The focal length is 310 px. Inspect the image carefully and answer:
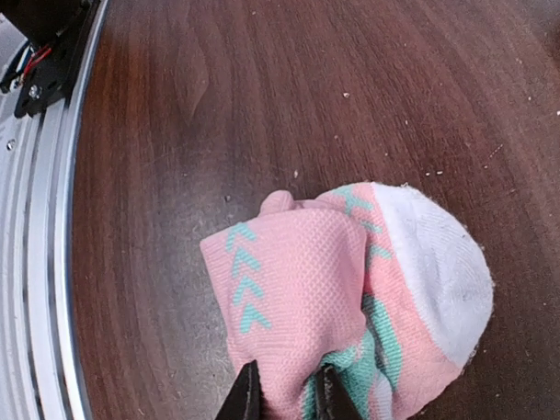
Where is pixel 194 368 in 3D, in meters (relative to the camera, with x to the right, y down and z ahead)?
(-0.037, 0.069, 0.120)

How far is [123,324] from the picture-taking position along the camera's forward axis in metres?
0.132

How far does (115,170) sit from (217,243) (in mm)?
93

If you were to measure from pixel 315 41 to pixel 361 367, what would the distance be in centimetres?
15.4

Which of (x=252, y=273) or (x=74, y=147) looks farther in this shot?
(x=74, y=147)

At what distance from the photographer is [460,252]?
89 millimetres

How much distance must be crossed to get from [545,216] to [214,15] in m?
0.220

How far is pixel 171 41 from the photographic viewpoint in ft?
0.576

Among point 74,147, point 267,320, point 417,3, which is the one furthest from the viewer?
point 74,147

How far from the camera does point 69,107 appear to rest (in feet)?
0.596

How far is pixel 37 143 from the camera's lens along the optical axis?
7.14 inches

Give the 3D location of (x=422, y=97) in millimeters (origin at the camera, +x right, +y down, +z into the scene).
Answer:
(67, -53, 131)

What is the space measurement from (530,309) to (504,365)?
0.026 metres

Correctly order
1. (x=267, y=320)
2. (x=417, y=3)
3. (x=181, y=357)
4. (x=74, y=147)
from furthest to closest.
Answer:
(x=74, y=147)
(x=417, y=3)
(x=181, y=357)
(x=267, y=320)

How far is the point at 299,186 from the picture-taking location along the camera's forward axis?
0.132 m

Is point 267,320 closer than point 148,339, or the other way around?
point 267,320

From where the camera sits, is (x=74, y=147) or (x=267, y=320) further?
(x=74, y=147)

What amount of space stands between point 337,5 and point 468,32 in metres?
0.079

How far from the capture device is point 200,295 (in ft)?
0.419

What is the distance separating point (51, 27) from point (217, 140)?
0.712ft

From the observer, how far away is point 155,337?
12.7 cm

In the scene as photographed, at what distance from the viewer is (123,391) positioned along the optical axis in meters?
0.123

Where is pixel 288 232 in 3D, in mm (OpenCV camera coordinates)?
(2, 6, 86)
